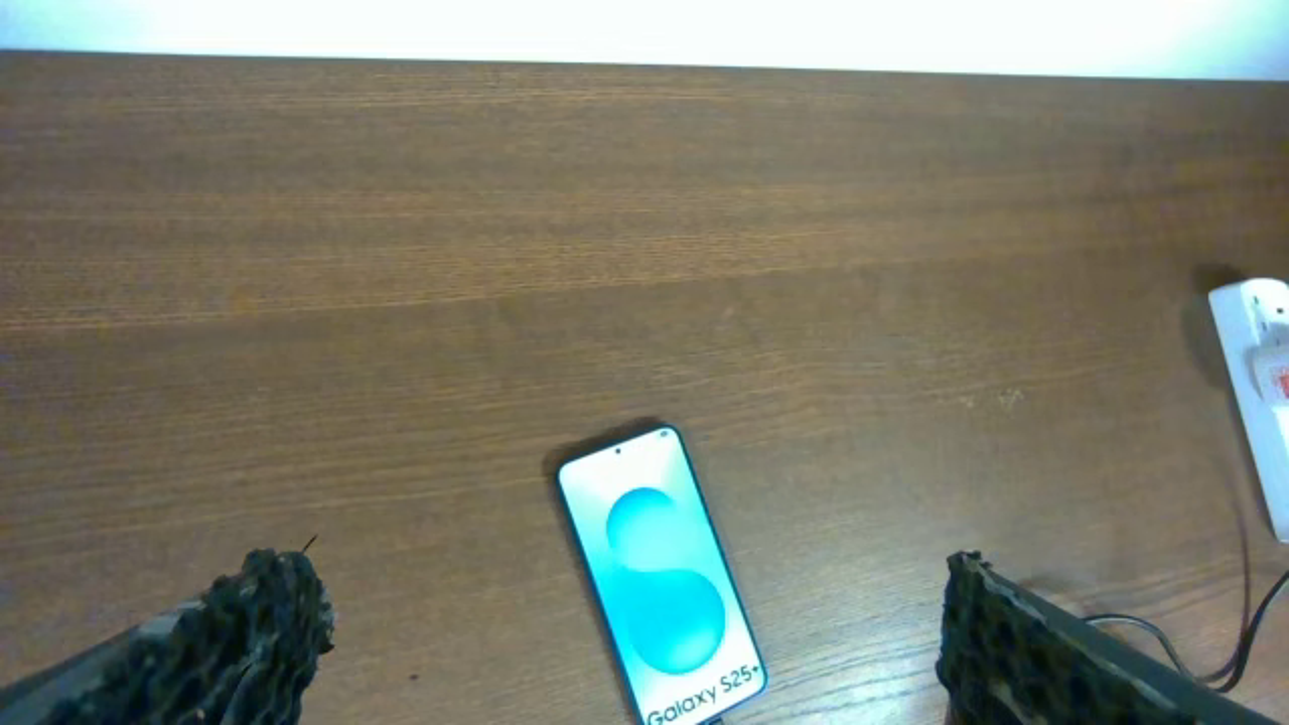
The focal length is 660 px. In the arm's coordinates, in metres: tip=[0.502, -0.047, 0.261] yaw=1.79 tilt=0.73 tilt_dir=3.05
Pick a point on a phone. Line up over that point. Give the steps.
Phone: at (691, 663)
Spot straight below the gripper: (510, 538)
Gap right in the image ≈ 0.099 m
Gap up in the image ≈ -0.065 m
Image right, in the arm's axes = (cos(yaw), sin(yaw)) = (cos(1.79), sin(1.79)) = (-0.217, 0.976)
Image up, in the arm's axes = (-sin(yaw), cos(yaw)) = (-0.976, -0.217)
Move = gap right × image right + gap up × image up = 0.099 × (-0.217, 0.976) + (-0.065) × (-0.976, -0.217) = (0.042, 0.111) m
New position = tip + move = (0.502, -0.047) + (0.042, 0.111) = (0.544, 0.064) m
Distance to move = √(0.042² + 0.111²) = 0.119 m
Lined up before moving (within 0.02 m)? 0.119 ≥ 0.02, so no
